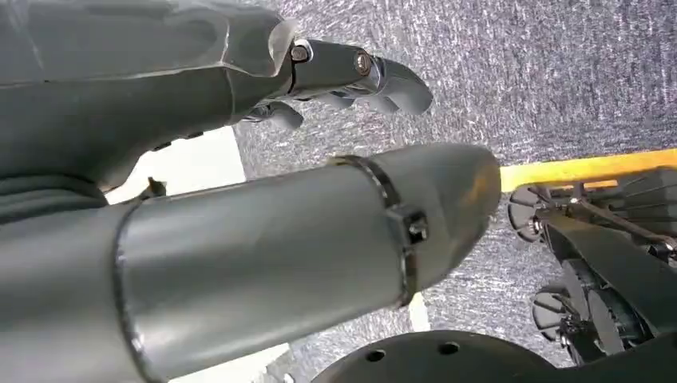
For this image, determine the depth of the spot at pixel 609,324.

around 24.5 cm

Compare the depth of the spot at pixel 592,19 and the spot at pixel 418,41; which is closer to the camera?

the spot at pixel 592,19

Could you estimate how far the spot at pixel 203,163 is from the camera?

around 104.0 cm

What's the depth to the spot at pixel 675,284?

around 23.1 cm

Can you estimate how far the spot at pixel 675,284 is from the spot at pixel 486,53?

around 43.1 cm

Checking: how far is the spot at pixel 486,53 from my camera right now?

around 55.3 cm

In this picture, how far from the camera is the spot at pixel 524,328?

around 62.7 cm

